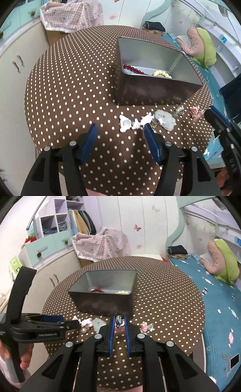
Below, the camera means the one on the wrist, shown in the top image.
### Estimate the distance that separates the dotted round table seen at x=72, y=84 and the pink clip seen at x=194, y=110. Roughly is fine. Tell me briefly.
The distance is about 25 centimeters.

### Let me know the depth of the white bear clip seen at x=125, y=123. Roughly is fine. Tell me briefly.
Approximately 13 centimeters.

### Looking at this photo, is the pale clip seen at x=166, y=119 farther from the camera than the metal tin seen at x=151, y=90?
Yes.

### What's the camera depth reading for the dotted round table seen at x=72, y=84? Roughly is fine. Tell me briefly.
16 centimeters or so.

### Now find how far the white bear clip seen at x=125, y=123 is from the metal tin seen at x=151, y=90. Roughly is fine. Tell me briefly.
The distance is about 6 centimeters.

